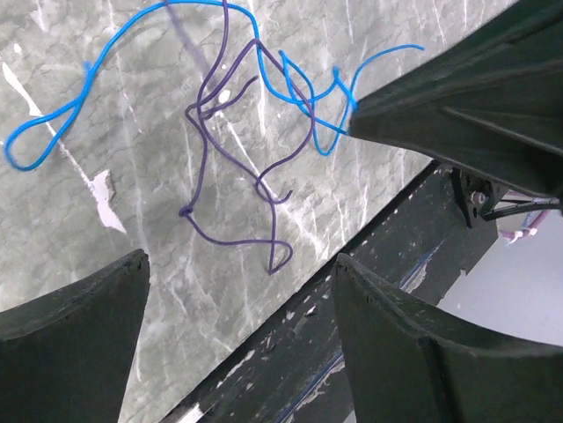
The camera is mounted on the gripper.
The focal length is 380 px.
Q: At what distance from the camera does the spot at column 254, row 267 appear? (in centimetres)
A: The camera is 23.5 cm from the spot at column 254, row 267.
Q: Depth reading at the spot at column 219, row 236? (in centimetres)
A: About 21.7 cm from the camera.
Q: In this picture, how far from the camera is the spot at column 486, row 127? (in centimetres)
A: It's roughly 13.9 cm from the lens.
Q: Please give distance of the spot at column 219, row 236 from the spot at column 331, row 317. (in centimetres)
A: roughly 11.5 cm
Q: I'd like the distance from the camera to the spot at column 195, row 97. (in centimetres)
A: Roughly 19.7 cm.
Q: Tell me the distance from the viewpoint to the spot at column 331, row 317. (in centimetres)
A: Somewhere near 28.0 cm.
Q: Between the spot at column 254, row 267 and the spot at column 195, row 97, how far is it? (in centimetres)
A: I'd say 10.6 cm.
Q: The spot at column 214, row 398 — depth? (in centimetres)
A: 22.9 cm or so.
